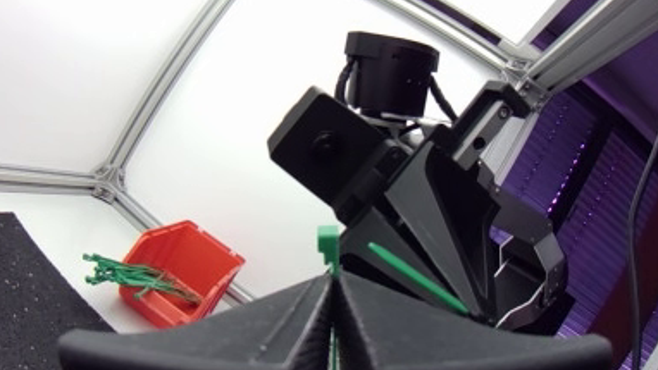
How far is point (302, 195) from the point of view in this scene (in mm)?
838

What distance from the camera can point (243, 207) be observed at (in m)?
0.852

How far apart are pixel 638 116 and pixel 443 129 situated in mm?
2845

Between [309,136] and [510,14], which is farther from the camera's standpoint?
[510,14]

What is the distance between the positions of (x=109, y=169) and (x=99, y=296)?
16.93 inches

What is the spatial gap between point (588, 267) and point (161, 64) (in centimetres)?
276.5

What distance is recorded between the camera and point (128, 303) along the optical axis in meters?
0.550

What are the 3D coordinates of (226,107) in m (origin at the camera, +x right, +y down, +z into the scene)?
(-0.236, -0.177, 0.864)

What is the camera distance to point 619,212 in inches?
88.07

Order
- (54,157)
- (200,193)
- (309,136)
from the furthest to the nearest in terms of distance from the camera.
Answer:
(200,193) > (54,157) > (309,136)

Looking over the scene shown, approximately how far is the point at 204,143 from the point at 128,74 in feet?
0.792

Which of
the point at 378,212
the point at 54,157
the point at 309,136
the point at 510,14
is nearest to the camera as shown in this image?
the point at 378,212

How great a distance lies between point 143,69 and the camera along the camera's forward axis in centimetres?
80.5

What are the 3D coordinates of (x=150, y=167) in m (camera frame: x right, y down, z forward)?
(-0.434, -0.040, 0.883)

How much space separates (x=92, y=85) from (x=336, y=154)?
720 millimetres

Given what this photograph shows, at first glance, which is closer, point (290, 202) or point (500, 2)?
point (500, 2)

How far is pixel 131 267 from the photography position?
520mm

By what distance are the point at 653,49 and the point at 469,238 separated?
246.4cm

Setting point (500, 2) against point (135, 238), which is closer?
point (500, 2)

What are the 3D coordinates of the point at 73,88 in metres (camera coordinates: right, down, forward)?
(-0.507, -0.187, 0.637)

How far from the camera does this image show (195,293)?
718 millimetres

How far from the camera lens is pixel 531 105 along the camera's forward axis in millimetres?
746

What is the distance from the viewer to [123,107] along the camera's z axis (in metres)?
0.817
